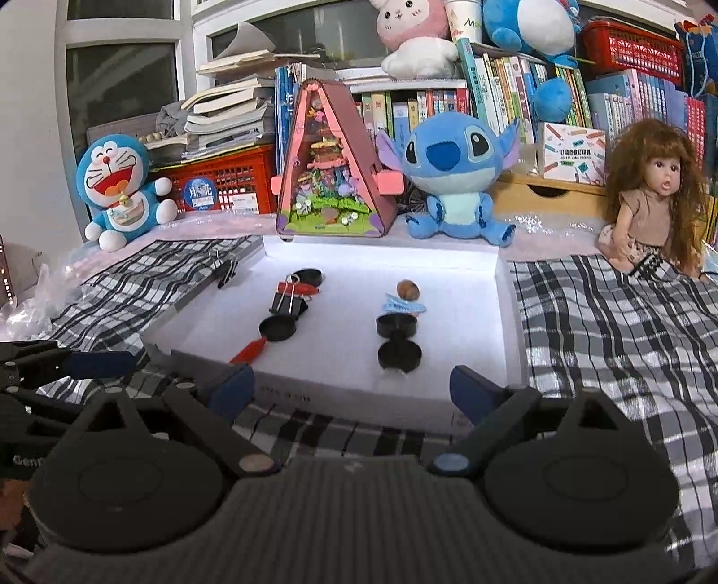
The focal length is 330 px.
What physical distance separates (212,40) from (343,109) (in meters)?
0.67

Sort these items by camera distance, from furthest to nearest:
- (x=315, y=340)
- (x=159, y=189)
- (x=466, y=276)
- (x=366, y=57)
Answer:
(x=366, y=57) → (x=159, y=189) → (x=466, y=276) → (x=315, y=340)

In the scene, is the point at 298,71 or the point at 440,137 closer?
the point at 440,137

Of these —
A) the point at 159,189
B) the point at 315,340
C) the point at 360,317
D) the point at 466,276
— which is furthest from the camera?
the point at 159,189

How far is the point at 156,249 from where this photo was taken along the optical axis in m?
0.53

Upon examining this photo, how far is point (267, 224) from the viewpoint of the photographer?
0.56 meters

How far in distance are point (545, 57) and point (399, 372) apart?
0.60 metres

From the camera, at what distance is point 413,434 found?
19.0 cm

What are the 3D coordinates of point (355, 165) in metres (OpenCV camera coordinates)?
(0.000, -0.172, 0.455)

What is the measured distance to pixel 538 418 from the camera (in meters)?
0.07

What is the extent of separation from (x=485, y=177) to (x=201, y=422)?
0.44 meters

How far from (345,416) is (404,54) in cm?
61.2

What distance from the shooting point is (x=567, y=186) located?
45.6cm

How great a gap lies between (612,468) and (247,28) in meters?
0.80

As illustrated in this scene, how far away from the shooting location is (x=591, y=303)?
0.930 ft

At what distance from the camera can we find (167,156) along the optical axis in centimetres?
62.5

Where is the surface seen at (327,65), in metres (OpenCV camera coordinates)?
(-0.073, -0.586, 0.750)

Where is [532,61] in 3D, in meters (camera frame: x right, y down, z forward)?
(0.315, -0.400, 0.434)

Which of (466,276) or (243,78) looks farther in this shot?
(243,78)

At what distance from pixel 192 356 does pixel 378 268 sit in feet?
0.74

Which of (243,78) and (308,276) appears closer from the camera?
(308,276)

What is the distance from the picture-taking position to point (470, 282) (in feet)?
1.11

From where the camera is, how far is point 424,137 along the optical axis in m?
0.42
